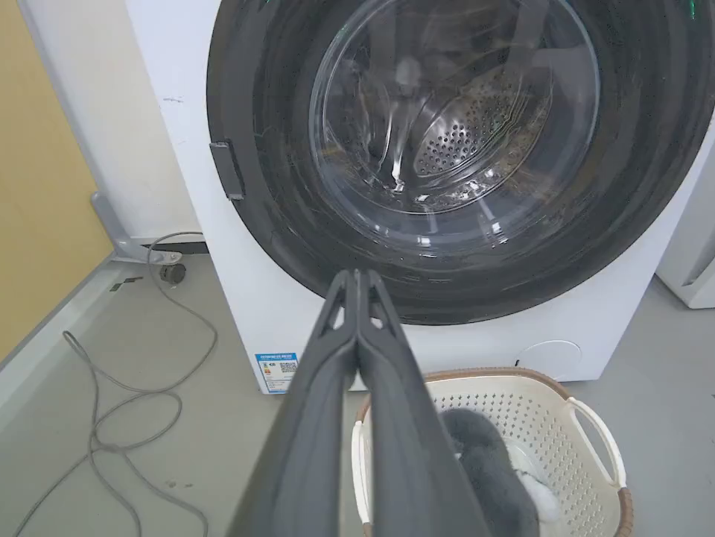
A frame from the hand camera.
<question>Compared to pixel <323, 164>, how much farther from the lens is pixel <49, 486>? Use a full sentence.</question>
<answer>The depth of pixel <49, 486> exceeds that of pixel <323, 164> by 6.8 inches.</answer>
<question>Given pixel <365, 162> and pixel <642, 470>, return the one farther from the camera. Use a full sentence.</question>
<answer>As for pixel <365, 162> and pixel <642, 470>, the farther away is pixel <642, 470>.</answer>
<question>the depth at pixel <126, 351>? Tell me briefly.</question>
<answer>By my estimate, pixel <126, 351> is 33.2 inches from the camera.</answer>
<question>Tell me the distance from the viewpoint to pixel <129, 94>. Tell me briefly.</question>
<answer>The range from the camera to pixel <129, 94> is 33.9 inches.</answer>
<question>i need the depth for pixel <288, 163>
Tell me briefly.</question>
<answer>The camera depth at pixel <288, 163> is 15.7 inches.</answer>
